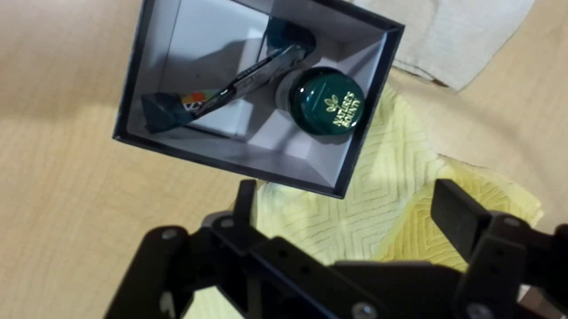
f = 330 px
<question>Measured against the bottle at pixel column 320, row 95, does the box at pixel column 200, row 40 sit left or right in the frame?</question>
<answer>left</answer>
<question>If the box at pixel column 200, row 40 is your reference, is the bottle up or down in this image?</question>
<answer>down</answer>
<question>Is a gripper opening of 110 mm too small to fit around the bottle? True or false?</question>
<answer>false</answer>
